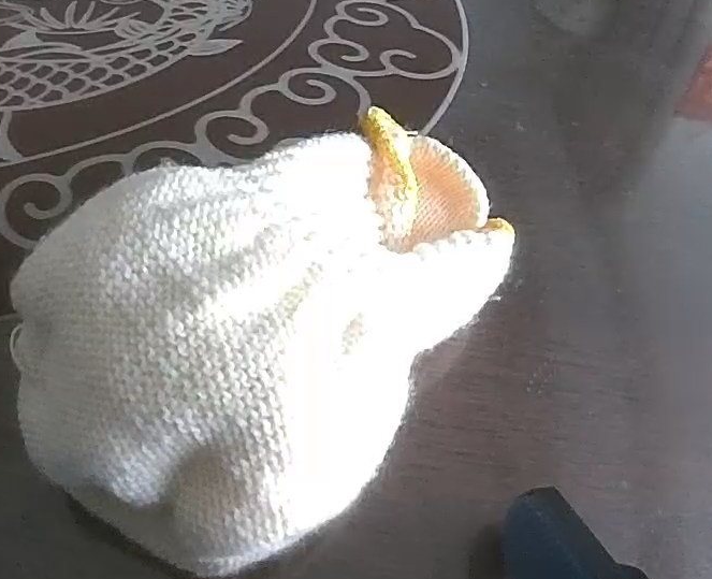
Question: The spot at (462, 559) is it farther from camera than the spot at (298, 378)?
Answer: Yep

Question: I'm trying to tell which is farther from the camera, the spot at (311, 448) or the spot at (433, 468).
Answer: The spot at (433, 468)

Question: Checking: how far is the spot at (395, 105) from the spot at (462, 559)?
Answer: ~12.8 centimeters

Question: depth of the spot at (395, 105)
Answer: ~19.1 centimeters

